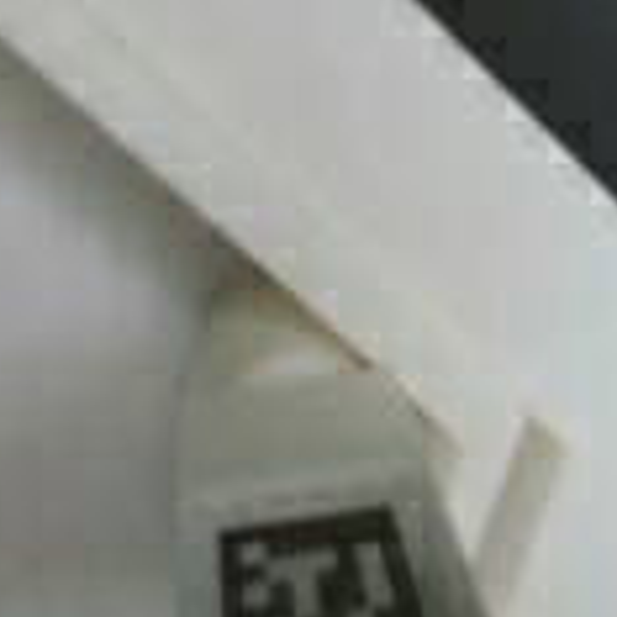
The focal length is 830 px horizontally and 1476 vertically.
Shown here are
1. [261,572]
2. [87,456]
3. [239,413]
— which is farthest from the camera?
[87,456]

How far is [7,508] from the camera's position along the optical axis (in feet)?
0.462

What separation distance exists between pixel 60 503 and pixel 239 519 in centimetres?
5.6

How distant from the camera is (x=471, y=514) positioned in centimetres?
12.5

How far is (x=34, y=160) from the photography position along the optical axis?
0.432ft

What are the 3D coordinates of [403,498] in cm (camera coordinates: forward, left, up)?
(9.6, -1.1, -1.2)

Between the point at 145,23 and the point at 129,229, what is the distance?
3.4cm

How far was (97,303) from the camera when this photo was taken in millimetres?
137

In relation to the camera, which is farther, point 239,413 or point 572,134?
point 572,134

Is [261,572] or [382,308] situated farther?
[382,308]

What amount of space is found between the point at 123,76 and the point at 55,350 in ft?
0.138

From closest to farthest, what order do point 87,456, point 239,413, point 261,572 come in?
point 261,572 < point 239,413 < point 87,456

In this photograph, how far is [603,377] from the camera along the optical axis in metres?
0.124

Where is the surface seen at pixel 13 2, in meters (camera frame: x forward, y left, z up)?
(0.103, 0.037, 0.021)

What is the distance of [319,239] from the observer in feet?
0.372

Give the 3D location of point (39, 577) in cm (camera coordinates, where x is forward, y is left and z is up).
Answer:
(14.4, 4.7, -2.7)

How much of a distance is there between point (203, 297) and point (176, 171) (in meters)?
0.031

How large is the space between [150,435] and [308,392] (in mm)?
38

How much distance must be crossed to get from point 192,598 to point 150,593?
6.1 centimetres

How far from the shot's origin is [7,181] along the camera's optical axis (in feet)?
0.432

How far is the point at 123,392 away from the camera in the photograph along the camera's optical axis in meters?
0.140

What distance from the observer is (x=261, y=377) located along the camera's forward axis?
11.9 centimetres

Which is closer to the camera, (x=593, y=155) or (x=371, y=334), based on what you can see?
(x=371, y=334)
